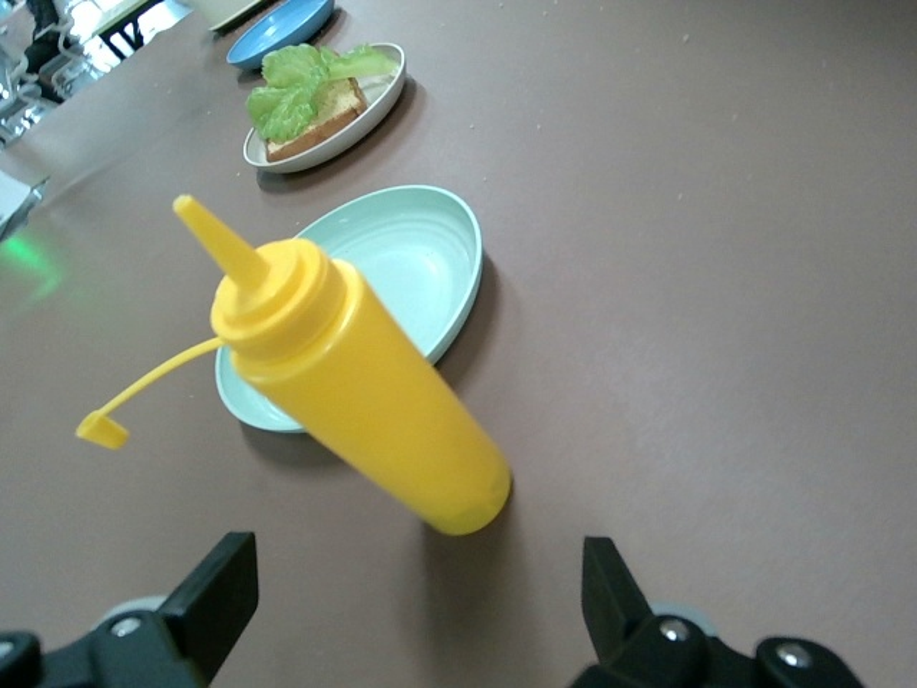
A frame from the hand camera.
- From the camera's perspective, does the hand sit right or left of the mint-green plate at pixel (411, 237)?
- Right.
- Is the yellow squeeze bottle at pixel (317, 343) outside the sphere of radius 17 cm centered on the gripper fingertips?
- Nope.
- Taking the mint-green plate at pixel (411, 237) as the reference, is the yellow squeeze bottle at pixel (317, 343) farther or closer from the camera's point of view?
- Closer.
